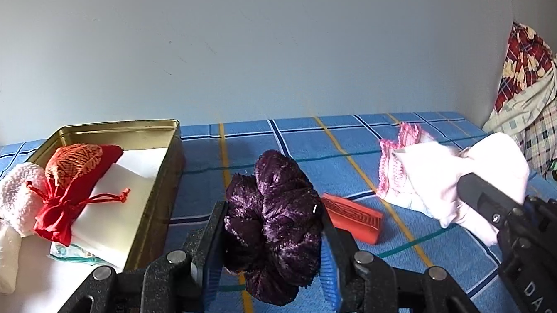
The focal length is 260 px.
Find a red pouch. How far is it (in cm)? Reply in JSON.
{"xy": [74, 168], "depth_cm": 17.4}
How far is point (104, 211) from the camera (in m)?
0.161
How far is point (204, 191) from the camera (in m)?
0.264
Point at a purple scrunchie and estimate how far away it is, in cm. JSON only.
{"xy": [273, 226], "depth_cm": 9.7}
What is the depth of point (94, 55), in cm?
30.6
